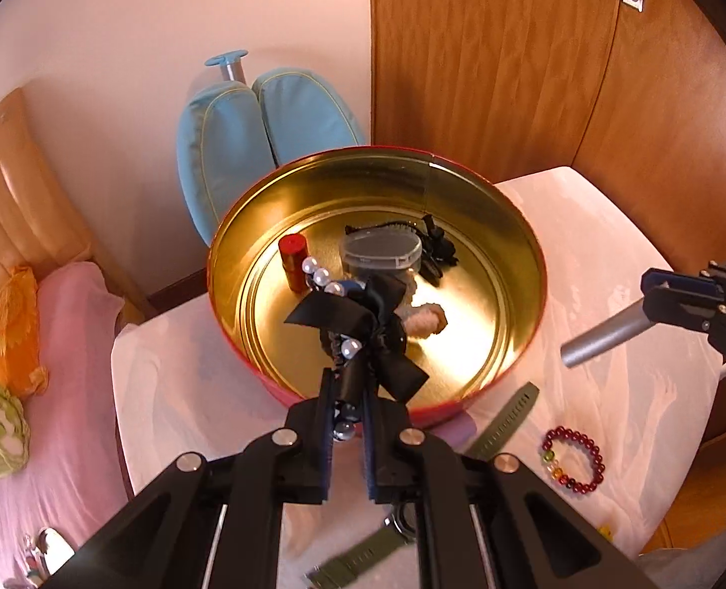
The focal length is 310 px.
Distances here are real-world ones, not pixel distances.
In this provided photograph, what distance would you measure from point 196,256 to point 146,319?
12.64 inches

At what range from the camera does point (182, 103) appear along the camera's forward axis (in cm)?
63.9

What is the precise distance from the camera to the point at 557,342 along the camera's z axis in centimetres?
26.0

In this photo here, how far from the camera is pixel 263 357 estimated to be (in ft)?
0.808

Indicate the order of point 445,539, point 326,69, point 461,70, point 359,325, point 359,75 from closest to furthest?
point 445,539, point 359,325, point 461,70, point 326,69, point 359,75

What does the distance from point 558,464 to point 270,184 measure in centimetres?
36.2

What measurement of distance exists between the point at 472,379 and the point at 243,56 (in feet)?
2.790

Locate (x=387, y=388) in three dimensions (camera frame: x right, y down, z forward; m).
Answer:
(0.009, 0.033, 0.104)

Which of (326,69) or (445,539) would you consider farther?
(326,69)

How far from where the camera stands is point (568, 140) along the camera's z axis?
17.72 inches

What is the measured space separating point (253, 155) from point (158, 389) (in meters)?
0.503

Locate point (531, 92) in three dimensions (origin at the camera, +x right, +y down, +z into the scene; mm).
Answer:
(350, -415, 458)

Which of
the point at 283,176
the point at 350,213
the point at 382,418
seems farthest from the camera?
the point at 350,213

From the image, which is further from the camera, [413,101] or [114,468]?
[413,101]

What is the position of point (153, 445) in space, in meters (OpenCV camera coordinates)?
(-0.181, 0.131, 0.198)

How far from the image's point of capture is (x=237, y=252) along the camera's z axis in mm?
261

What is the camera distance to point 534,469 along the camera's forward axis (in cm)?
19.3

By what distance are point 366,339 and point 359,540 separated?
170 millimetres

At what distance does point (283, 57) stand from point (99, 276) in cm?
84.9

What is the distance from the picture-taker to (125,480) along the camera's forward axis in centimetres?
42.8

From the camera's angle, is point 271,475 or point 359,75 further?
point 359,75

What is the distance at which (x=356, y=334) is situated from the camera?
10.8 centimetres

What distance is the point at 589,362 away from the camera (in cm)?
24.6
